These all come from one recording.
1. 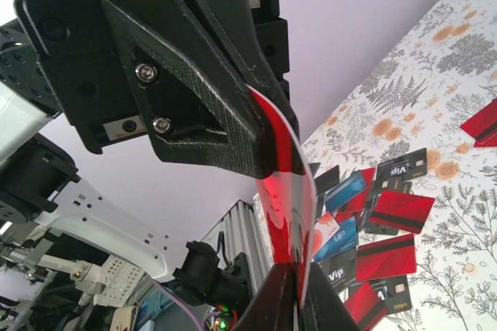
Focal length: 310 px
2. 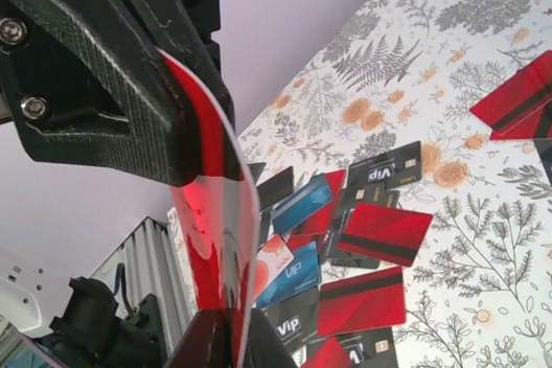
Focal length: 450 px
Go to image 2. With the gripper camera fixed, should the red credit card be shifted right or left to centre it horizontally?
Left.
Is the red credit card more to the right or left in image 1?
Right.
